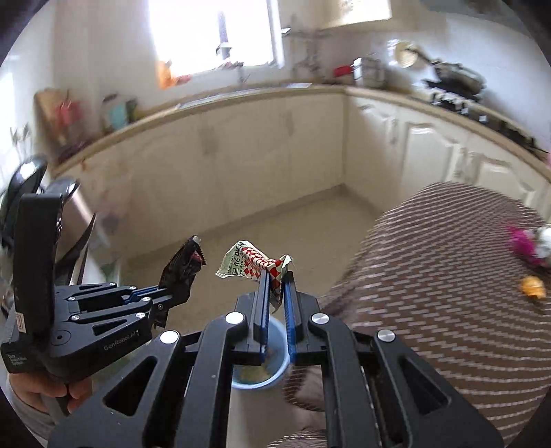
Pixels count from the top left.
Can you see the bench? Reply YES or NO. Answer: YES
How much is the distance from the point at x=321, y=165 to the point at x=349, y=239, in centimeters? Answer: 51.2
